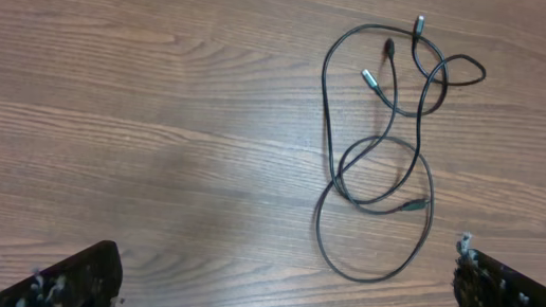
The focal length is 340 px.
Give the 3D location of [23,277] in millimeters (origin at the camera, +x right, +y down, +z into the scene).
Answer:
(-298, 148, 432)

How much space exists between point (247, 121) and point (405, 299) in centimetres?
33.7

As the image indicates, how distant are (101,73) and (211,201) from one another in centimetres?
21.9

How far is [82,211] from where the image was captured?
0.44 m

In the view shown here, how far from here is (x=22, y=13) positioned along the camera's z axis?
44.8 centimetres

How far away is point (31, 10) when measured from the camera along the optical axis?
45.0 cm

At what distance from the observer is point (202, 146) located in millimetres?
464

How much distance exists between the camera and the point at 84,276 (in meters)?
0.08

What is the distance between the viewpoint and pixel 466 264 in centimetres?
9.0

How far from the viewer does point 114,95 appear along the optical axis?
1.493 feet

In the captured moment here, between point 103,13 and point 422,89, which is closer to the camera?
point 103,13

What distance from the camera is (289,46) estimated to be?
48.5 centimetres

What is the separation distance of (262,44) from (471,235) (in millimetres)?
415

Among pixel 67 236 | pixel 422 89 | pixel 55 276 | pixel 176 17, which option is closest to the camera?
pixel 55 276

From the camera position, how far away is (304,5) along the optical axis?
0.49 metres

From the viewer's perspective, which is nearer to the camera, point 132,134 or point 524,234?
point 132,134

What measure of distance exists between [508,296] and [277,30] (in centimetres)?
46.4

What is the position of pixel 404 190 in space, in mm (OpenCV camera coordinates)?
(192, 53, 492)

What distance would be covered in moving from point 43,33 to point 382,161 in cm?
48.3

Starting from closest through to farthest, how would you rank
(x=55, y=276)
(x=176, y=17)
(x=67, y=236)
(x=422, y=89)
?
(x=55, y=276) → (x=67, y=236) → (x=176, y=17) → (x=422, y=89)

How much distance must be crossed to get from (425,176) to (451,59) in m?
0.19

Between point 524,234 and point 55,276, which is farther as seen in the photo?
point 524,234

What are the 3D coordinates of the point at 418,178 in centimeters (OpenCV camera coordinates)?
(21.5, 3.6, 49.5)
